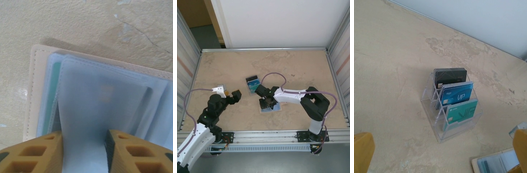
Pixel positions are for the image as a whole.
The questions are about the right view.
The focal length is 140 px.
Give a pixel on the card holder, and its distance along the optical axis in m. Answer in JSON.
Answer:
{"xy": [455, 129], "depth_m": 0.279}

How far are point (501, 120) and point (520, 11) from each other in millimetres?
560

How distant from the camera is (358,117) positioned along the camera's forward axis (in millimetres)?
220

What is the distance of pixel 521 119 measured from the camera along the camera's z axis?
446 mm

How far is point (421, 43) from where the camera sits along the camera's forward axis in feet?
1.37

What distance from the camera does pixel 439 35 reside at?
1.625 ft

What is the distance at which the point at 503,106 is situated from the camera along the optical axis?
43.9cm

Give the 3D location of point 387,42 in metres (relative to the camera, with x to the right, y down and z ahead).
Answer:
(-0.132, -0.109, 0.348)

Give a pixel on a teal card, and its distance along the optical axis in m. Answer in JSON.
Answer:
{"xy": [462, 112], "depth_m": 0.285}

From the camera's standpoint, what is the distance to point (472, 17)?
0.65m

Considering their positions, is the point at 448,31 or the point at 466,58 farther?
the point at 448,31

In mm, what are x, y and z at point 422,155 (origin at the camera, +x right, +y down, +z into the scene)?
(-30, 116, 235)

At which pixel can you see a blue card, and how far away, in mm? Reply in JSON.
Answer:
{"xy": [456, 94], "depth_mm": 284}

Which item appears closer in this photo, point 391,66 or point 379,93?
point 379,93

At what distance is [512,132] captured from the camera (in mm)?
222

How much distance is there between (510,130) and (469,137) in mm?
153

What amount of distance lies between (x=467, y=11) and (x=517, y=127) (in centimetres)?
57.1

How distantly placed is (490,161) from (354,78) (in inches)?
12.09

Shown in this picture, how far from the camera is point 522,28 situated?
0.74 m

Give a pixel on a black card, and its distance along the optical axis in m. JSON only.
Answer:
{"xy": [451, 76], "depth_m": 0.288}

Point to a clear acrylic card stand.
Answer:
(451,104)

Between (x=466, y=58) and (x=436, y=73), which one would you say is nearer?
(x=436, y=73)
